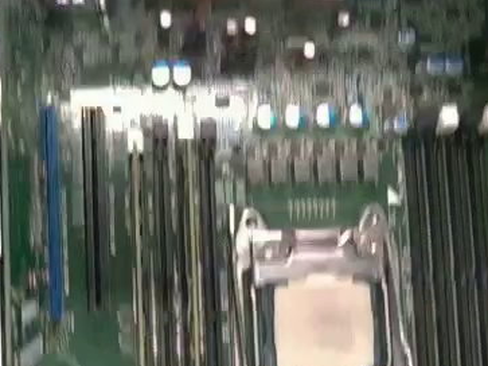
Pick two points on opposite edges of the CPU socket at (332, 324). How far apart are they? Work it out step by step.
True span ≈ 7.5 cm
Edge pixels: (233, 327), (403, 322)
Apparent span = sqrt((403 - 233)^2 + (327 - 322)^2) = 170 px
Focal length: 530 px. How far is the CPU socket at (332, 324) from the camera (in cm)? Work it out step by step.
Distance from the camera = focal length * true span / apparent span = 530 * 7.5 / 170 = 23.4 cm
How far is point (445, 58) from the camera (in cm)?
24.3
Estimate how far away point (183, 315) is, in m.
0.230
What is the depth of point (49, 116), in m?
0.227
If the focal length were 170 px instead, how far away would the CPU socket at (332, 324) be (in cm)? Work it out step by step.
Distance from the camera = focal length * true span / apparent span = 170 * 7.5 / 170 = 7.5 cm
